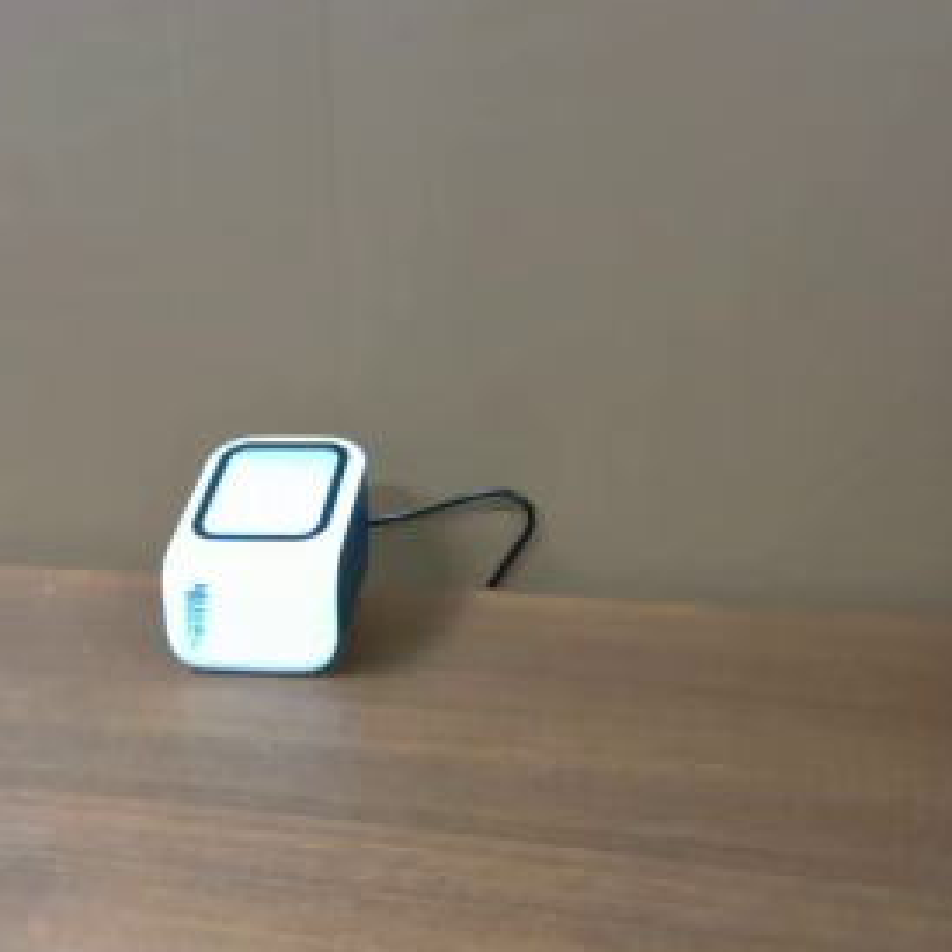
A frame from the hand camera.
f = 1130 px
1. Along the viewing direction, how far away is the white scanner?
roughly 55.7 cm
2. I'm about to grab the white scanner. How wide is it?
roughly 10.0 cm
